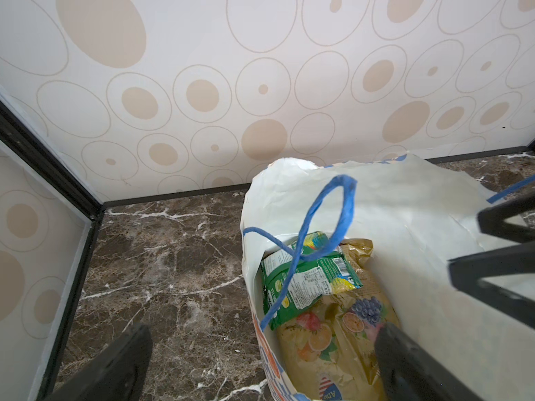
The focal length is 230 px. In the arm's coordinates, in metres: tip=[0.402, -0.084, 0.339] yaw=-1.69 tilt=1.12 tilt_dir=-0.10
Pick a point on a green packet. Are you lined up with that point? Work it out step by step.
Green packet: pixel (326, 275)
Going straight down, the gripper lands at: (265, 362)
Error right in the image ≈ 0.088 m
Error up in the image ≈ 0.109 m
Image right, in the arm's axes = (cos(yaw), sin(yaw)) = (cos(-1.69), sin(-1.69)) = (-0.119, -0.993)
Image up, in the arm's axes = (-sin(yaw), cos(yaw)) = (0.993, -0.119)
Move = error right × image right + error up × image up = 0.088 × (-0.119, -0.993) + 0.109 × (0.993, -0.119) = (0.098, -0.100) m
New position = tip + move = (0.402, -0.084) + (0.098, -0.100) = (0.500, -0.184) m
Distance to move = √(0.098² + (-0.100)²) = 0.140 m
Lined up (within 0.02 m)? 0.140 ≥ 0.02, so no
